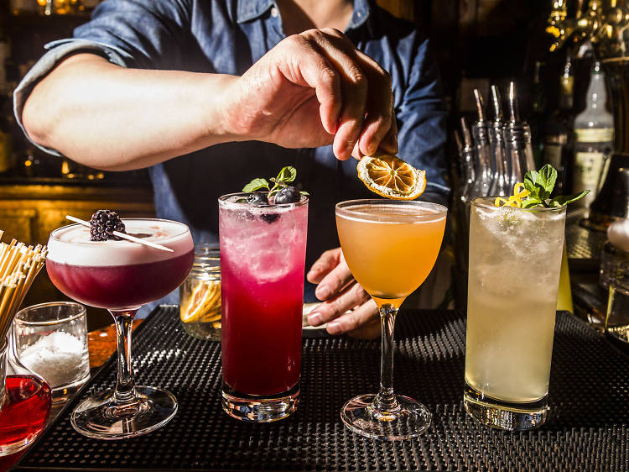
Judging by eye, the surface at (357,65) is 67.3 cm from the camera.
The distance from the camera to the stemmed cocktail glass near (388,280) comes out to 61.5 cm.
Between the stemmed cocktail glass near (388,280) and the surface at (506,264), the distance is 8.4 cm.
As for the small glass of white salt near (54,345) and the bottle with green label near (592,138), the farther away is the bottle with green label.
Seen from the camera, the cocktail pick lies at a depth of 58.3 cm.
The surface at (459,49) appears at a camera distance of 167.0 cm.
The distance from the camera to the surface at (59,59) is 93.0 cm.
